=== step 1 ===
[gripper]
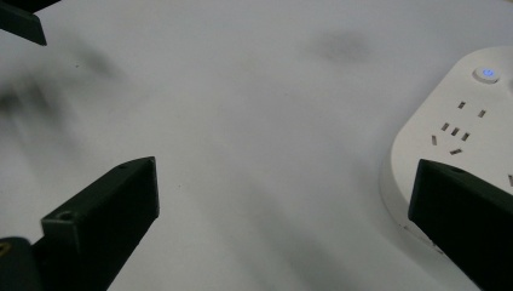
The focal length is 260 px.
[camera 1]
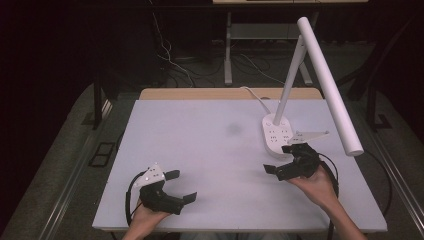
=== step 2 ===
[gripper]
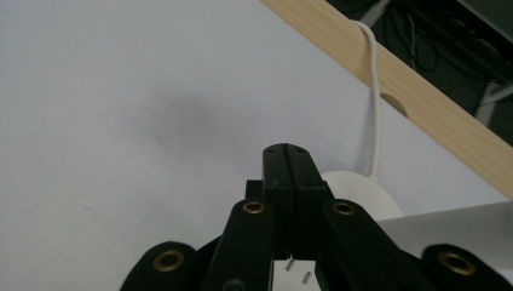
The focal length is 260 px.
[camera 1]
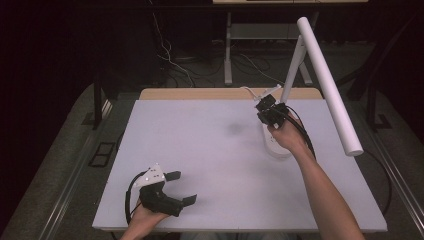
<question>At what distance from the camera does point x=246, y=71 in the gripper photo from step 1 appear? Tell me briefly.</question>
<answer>Around 279 mm.</answer>
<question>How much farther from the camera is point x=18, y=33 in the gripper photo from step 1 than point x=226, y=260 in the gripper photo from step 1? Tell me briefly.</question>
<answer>Around 61 mm, I think.</answer>
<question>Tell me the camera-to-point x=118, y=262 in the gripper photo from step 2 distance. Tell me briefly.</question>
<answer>Somewhere near 171 mm.</answer>
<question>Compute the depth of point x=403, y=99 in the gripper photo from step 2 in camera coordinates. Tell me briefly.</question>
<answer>Roughly 289 mm from the viewpoint.</answer>
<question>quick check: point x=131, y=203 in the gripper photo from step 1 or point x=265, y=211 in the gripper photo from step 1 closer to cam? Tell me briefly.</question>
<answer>Point x=131, y=203 in the gripper photo from step 1, by the look of it.</answer>
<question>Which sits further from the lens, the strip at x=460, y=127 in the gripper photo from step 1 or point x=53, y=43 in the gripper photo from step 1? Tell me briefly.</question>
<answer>Point x=53, y=43 in the gripper photo from step 1 is the farther one.</answer>
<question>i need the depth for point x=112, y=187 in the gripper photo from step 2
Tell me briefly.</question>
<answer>It's roughly 186 mm from the lens.</answer>
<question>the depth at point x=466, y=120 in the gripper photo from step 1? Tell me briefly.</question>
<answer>About 176 mm from the camera.</answer>
